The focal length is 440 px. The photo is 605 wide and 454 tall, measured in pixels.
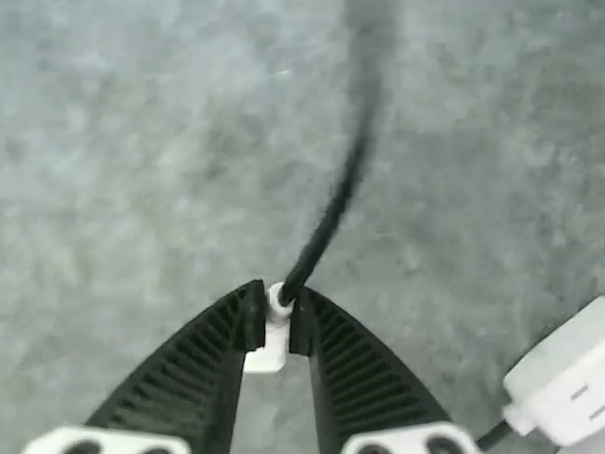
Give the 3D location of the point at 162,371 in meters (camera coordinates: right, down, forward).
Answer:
(-0.029, 0.030, 0.092)

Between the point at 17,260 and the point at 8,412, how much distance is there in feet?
0.211

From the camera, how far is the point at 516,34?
0.128m

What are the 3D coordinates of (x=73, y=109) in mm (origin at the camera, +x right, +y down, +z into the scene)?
(-66, -34, 128)

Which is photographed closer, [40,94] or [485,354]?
[40,94]

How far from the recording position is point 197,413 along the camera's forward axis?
0.083 metres

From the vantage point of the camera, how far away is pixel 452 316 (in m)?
0.157

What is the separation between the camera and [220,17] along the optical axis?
122mm

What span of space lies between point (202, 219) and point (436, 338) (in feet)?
0.304

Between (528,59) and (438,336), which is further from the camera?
(438,336)

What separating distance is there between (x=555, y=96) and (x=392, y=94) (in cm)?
5.0

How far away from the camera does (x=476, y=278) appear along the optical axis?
0.500ft

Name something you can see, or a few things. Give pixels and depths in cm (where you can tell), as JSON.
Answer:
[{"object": "small white plug", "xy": [267, 348]}, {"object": "white socket", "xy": [570, 383], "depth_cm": 14.5}]

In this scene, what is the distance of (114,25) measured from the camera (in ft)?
0.397

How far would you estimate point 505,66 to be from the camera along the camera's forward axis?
0.428ft

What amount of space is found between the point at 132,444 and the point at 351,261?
3.57 inches

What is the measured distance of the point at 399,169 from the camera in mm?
139

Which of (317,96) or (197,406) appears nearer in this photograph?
(197,406)
